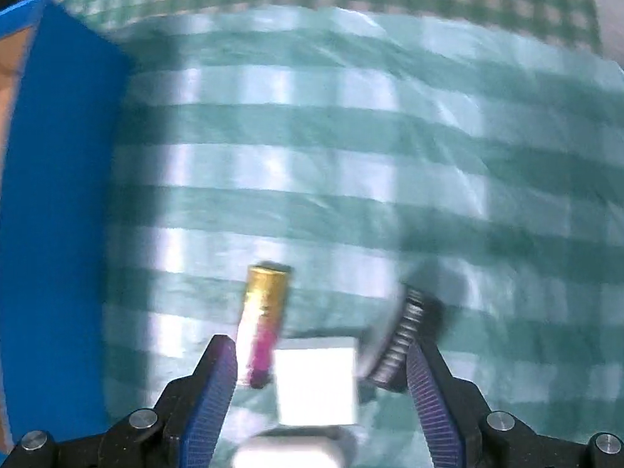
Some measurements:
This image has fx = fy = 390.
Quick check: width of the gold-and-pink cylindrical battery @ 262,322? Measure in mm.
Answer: 27 mm
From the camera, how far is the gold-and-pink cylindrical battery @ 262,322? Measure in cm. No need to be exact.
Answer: 24 cm
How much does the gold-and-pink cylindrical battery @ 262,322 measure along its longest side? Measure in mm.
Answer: 83 mm
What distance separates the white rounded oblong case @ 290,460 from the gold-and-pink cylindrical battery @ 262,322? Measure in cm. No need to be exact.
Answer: 9 cm
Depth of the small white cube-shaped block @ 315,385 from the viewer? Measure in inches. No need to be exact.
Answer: 9 in
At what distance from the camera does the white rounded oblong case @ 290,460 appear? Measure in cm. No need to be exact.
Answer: 22 cm
